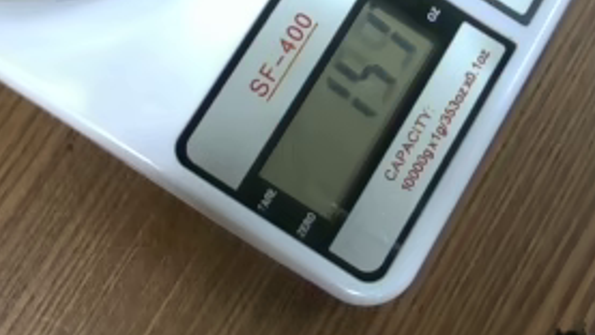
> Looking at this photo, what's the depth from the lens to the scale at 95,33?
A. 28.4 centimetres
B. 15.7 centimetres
B. 15.7 centimetres
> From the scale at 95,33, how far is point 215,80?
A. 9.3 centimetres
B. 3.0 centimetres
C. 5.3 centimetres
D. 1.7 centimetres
B. 3.0 centimetres
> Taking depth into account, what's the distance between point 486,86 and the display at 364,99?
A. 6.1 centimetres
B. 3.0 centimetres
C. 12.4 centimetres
B. 3.0 centimetres
